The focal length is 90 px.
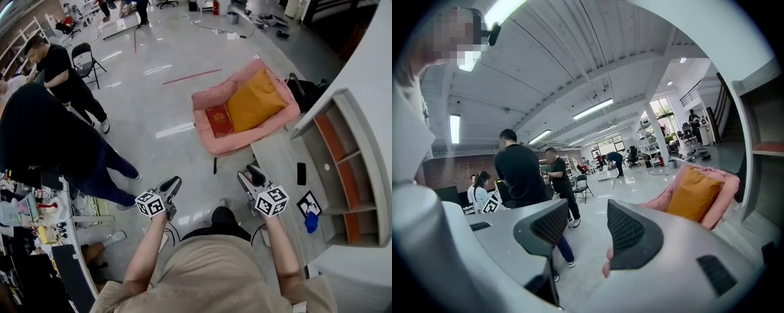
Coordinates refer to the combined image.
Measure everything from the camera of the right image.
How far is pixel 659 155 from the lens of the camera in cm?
347.0

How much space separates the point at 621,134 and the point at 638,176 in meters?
2.712

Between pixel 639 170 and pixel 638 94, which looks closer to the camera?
pixel 638 94

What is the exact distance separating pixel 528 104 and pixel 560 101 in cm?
84.0

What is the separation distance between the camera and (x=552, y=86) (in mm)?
1656

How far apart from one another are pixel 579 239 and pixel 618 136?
16.164 ft

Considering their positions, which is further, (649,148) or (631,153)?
(631,153)

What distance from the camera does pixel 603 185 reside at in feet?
12.289

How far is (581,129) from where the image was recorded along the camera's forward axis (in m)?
4.748

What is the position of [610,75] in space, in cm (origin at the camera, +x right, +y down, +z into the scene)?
(52.2, -188.8, 171.9)

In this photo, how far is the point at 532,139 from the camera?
3256 millimetres

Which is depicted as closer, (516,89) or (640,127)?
(516,89)

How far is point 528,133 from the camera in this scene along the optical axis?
3.379m

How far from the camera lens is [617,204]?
8.4 centimetres

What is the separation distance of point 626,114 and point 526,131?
4.805 meters

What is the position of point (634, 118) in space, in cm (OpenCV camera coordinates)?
(263.8, -216.3, 474.3)

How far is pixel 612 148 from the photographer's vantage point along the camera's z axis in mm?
5041
